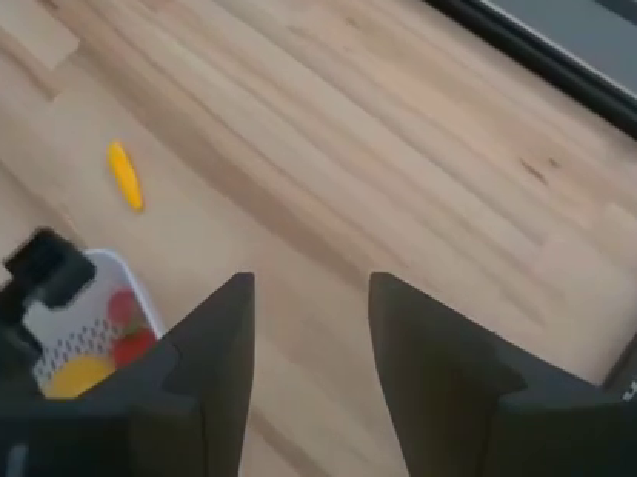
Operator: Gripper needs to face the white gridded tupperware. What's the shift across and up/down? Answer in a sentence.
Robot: Translate 17.4 cm left and 18.2 cm down.
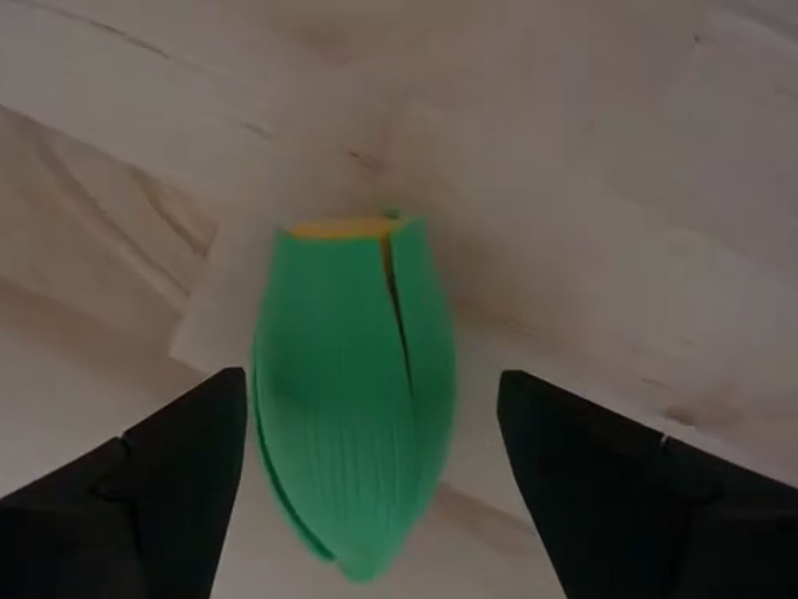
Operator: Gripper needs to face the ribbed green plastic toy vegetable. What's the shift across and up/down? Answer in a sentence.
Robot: Translate 0.4 cm left and 0.6 cm up.
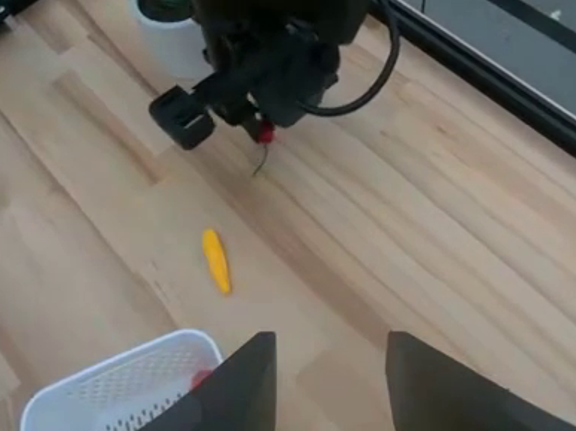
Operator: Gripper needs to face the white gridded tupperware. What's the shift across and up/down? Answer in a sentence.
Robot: Translate 17.1 cm left and 19.0 cm down.
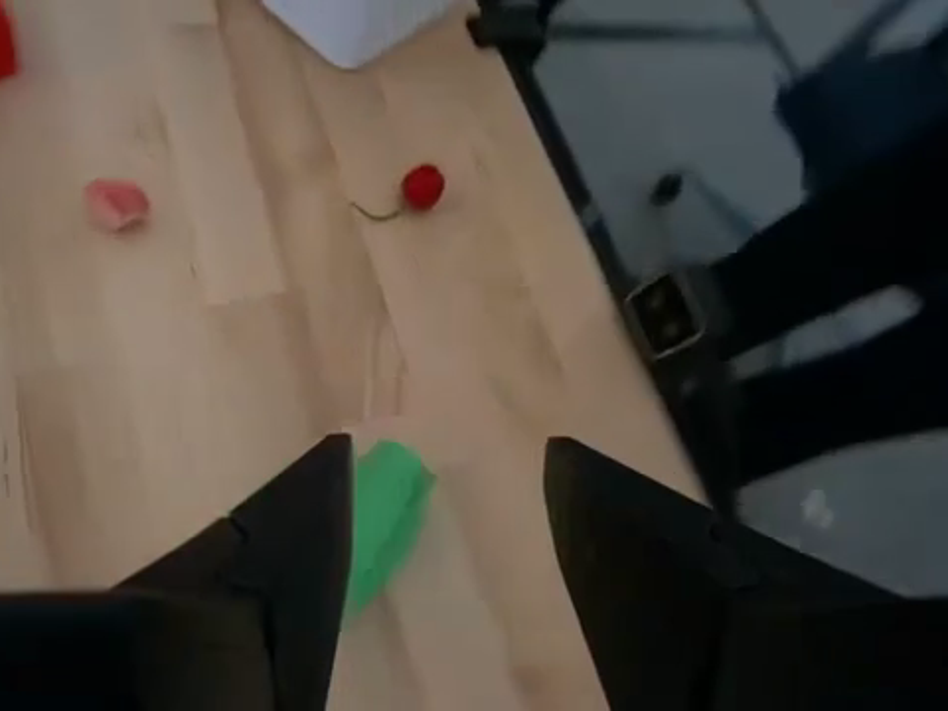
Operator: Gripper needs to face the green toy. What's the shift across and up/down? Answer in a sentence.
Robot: Translate 1.1 cm left and 8.9 cm down.
